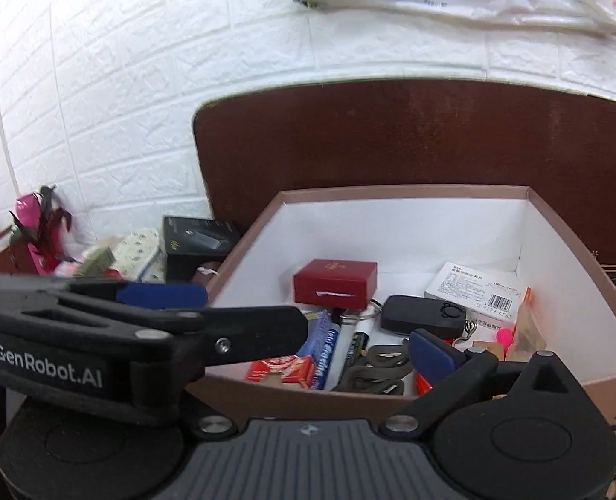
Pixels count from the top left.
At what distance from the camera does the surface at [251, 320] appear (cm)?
It's roughly 10.8cm from the lens.
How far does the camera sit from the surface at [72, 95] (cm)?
Estimated at 40.5cm.
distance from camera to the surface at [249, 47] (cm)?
32.4cm or so.
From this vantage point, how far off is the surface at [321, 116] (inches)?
Roughly 13.1in from the viewpoint.
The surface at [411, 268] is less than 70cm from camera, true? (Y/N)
Y
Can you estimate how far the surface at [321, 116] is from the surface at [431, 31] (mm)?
Somewhere around 163mm.
